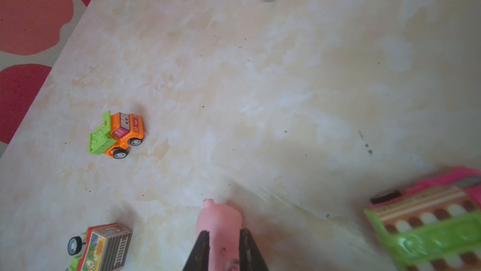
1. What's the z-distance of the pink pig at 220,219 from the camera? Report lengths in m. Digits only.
0.107
